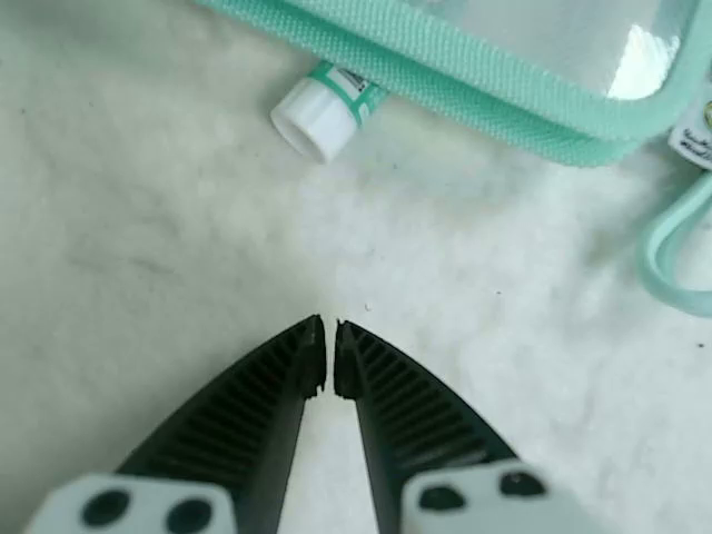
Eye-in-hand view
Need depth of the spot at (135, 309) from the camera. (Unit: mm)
About 140 mm.
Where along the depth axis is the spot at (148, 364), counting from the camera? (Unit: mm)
About 139 mm.
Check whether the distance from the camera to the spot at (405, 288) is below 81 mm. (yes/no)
No.
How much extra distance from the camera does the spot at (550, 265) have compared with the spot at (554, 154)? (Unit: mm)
About 33 mm.
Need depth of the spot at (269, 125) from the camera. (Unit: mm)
About 148 mm.
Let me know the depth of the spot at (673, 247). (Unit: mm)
About 154 mm.
